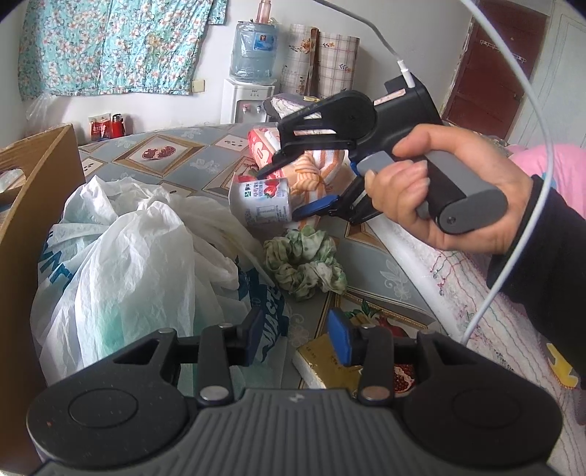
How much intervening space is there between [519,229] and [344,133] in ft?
0.512

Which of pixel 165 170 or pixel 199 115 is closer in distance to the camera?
pixel 165 170

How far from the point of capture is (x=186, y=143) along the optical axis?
1.567 ft

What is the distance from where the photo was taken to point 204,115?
1.629m

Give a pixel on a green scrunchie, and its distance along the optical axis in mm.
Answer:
[304, 264], 282 mm

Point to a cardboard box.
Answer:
(33,190)

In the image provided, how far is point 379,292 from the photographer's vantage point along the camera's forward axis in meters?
0.294

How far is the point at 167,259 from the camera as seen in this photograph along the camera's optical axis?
0.472ft

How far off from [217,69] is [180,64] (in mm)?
242

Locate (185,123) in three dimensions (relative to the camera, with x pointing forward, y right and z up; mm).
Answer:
(1617, -748, 866)

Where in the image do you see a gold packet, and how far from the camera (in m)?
[326, 363], 0.198 m

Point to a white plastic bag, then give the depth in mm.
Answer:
(128, 264), 131 mm

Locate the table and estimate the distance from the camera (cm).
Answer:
[190, 161], 43.3 cm

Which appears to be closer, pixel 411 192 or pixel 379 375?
pixel 379 375

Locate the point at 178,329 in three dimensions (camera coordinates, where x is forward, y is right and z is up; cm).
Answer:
(12.6, -5.9, -3.9)

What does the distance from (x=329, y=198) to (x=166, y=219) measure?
0.580 ft

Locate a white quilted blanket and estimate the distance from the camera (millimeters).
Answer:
[458,293], 263 millimeters

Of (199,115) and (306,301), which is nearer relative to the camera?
(306,301)

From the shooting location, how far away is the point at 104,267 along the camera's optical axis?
12.4 centimetres

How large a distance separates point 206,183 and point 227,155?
0.096 metres

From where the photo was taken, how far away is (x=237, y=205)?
293 millimetres

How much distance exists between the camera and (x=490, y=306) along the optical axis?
245mm

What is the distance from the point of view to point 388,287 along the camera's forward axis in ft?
0.987
